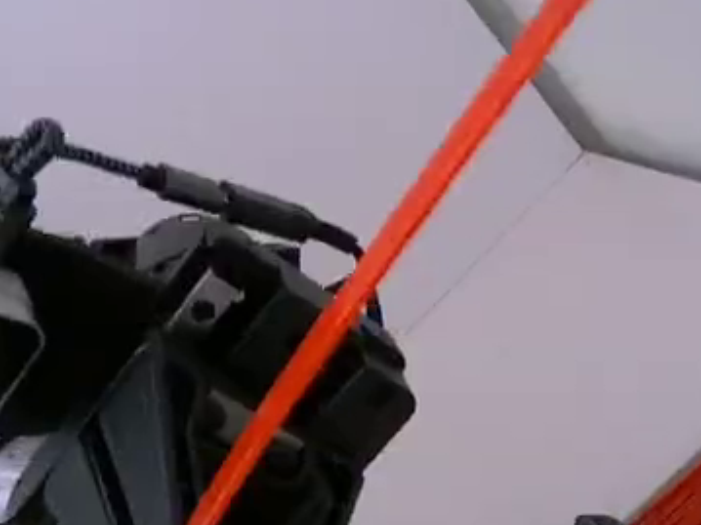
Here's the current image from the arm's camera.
From where this photo was taken, how far away is the surface at (x=553, y=520)? Roughly is fine. Use a full sentence. The picture puts the surface at (x=553, y=520) at a depth of 61 cm.
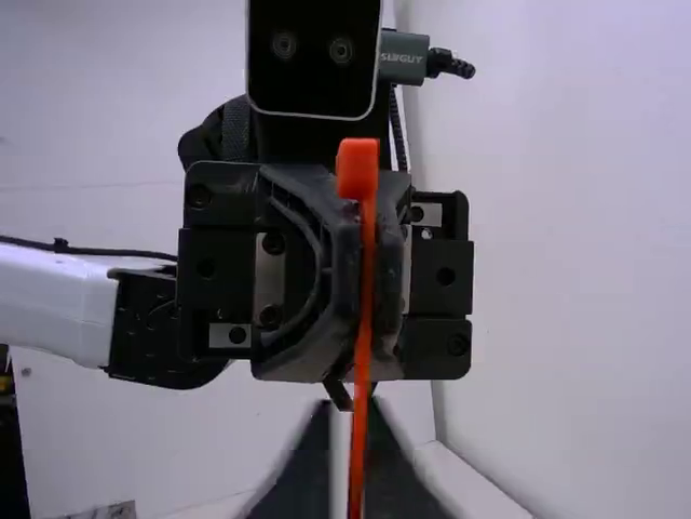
From where this photo was taken, how far away is the surface at (x=244, y=461)? Roughly is fine. Use a full sentence. The picture puts the surface at (x=244, y=461) at a depth of 7 cm.
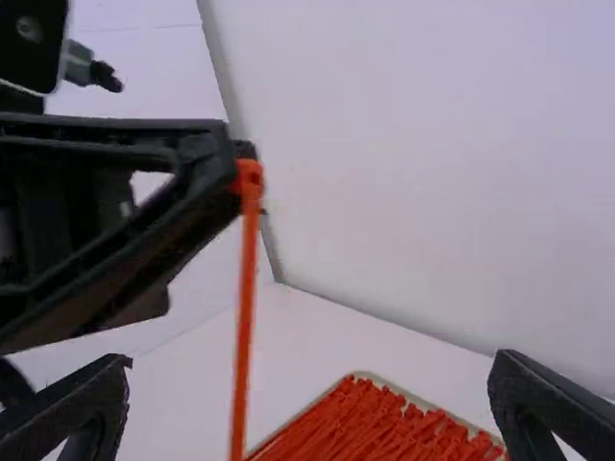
From where this photo was taken, how far away is the surface at (x=165, y=58)? Roughly is fine. Use a full sentence. The picture puts the surface at (x=165, y=58) at a depth of 75 cm.
